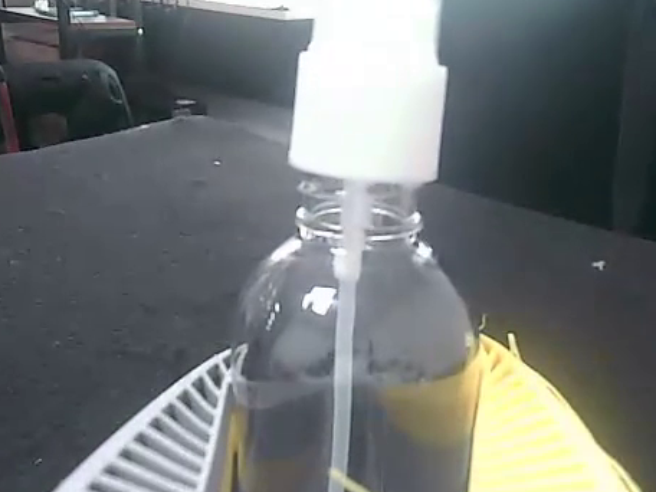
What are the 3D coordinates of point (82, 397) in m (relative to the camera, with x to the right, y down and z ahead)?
(-0.079, 0.049, 0.215)

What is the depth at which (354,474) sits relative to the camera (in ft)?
0.324

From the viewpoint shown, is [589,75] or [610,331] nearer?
[610,331]

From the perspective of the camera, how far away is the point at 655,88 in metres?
0.489

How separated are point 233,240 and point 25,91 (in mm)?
1614

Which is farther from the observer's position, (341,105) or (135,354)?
(135,354)

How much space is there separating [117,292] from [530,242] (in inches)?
8.63

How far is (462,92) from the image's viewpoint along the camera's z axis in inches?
24.42

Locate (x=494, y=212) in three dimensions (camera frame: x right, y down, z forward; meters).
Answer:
(0.102, -0.021, 0.399)

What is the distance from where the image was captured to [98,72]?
1776 mm

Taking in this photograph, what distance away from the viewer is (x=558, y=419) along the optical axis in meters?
0.100

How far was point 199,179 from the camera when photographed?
15.76 inches

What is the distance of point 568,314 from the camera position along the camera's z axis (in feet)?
0.957

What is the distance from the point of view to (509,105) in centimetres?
58.3

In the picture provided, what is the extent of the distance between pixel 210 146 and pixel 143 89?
1.892 meters
